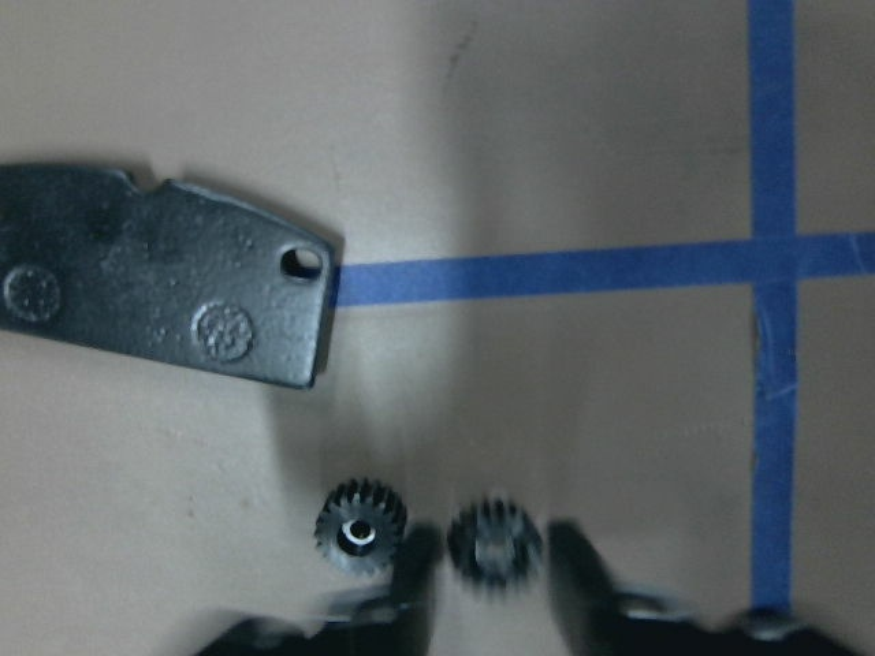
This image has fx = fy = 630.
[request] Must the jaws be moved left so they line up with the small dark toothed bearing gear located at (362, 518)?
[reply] Yes
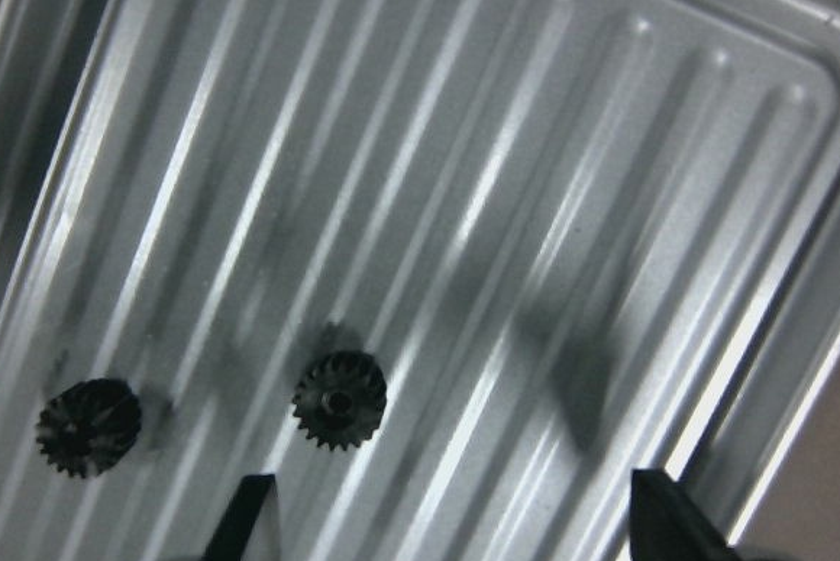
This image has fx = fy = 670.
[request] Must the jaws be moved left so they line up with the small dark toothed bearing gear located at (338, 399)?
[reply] Yes
